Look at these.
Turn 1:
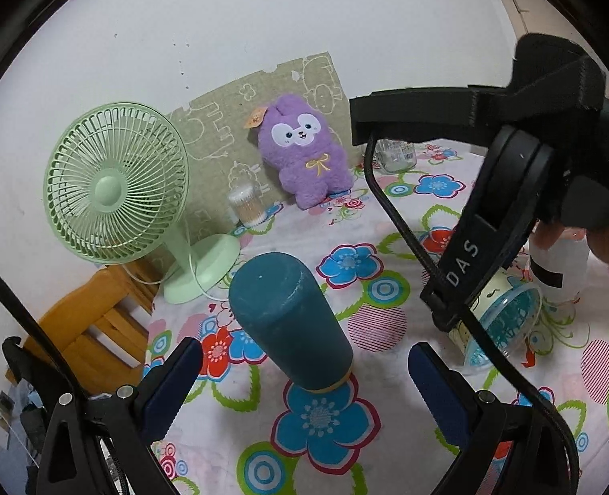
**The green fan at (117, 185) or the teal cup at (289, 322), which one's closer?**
The teal cup, it seems.

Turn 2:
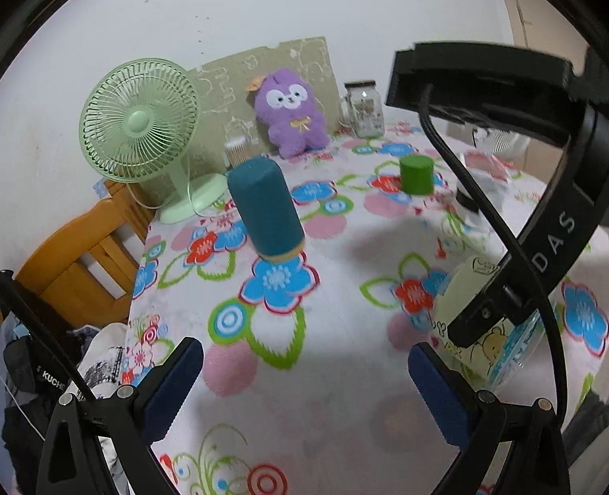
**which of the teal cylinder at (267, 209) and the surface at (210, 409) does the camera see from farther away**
the teal cylinder at (267, 209)

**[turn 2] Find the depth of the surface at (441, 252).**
Its depth is about 9.0 inches.

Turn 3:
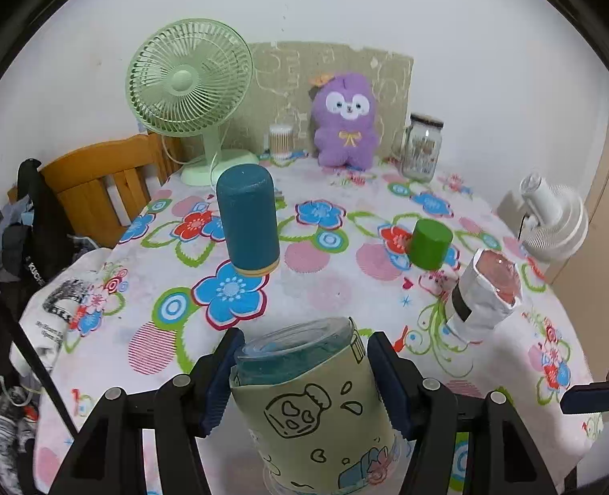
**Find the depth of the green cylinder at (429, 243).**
10.1 inches or so.

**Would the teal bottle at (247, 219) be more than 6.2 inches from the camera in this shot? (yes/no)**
Yes

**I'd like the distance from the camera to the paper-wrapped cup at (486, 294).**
Its depth is about 6.4 inches.

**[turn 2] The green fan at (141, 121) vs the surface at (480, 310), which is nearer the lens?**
The surface at (480, 310) is the nearer one.

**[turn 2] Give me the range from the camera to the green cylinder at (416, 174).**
I'd estimate 11.6 inches.

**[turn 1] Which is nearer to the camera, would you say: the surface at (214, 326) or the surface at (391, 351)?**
I'd say the surface at (391, 351).

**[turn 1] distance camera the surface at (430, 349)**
About 3.6 inches.

